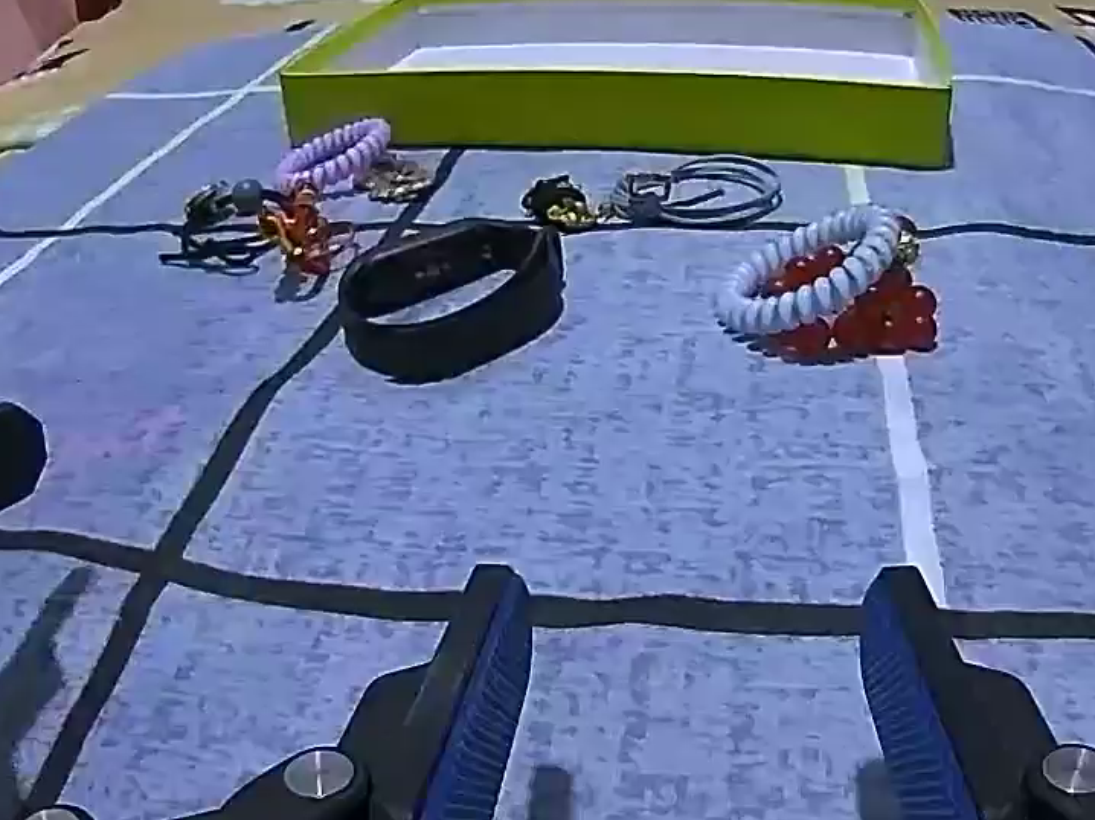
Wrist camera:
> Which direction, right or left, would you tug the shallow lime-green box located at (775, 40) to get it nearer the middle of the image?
left
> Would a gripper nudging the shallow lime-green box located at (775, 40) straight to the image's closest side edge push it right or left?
right
